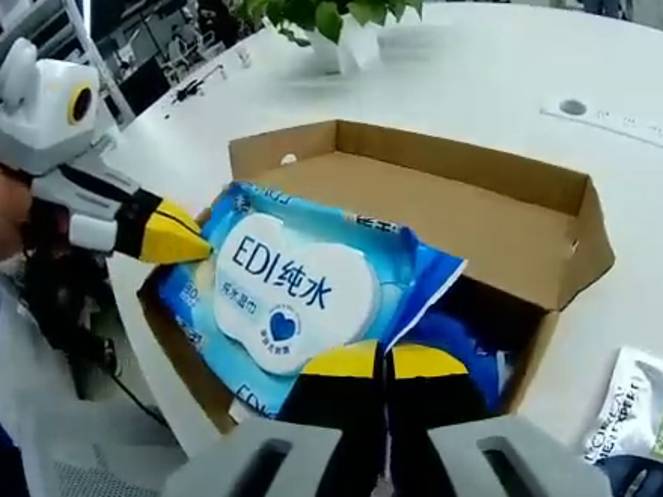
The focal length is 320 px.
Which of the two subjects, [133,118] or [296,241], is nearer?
[296,241]

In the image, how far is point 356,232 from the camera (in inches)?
6.07

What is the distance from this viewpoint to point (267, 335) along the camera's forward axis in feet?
0.512

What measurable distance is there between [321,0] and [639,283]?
1.999 ft

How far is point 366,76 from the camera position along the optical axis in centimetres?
55.0

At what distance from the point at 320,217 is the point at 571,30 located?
0.754 m

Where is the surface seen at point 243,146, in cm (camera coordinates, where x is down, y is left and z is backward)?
(-9.9, 9.2, -30.1)

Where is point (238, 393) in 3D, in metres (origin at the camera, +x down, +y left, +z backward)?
(0.079, 0.052, -0.155)

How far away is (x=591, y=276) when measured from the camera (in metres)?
0.115

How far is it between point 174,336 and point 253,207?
14.7 centimetres

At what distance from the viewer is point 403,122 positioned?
0.414 meters

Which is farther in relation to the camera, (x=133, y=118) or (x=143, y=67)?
(x=143, y=67)

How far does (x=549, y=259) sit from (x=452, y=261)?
0.331 ft

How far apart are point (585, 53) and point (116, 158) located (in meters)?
1.413

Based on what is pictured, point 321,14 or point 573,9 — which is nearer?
point 321,14

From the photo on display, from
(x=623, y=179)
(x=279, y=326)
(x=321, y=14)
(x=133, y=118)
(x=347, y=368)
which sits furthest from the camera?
(x=133, y=118)

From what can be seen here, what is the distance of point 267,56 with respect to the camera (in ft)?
3.127

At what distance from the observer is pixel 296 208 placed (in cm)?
17.6

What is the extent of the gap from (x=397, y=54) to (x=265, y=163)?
45.9cm

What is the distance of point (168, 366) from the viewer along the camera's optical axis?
31.4cm

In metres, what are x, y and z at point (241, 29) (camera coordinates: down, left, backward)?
(-3.907, 1.835, -4.675)

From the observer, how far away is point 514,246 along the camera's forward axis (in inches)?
7.23

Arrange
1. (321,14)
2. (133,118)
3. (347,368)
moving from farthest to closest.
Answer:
(133,118) > (321,14) > (347,368)
